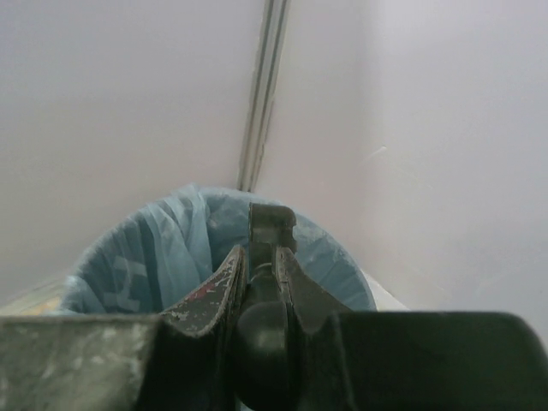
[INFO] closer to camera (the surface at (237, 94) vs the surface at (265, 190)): surface at (237, 94)
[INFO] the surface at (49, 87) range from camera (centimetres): 40.1
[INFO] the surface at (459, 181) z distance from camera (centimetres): 47.4
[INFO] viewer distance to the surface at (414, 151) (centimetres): 50.3
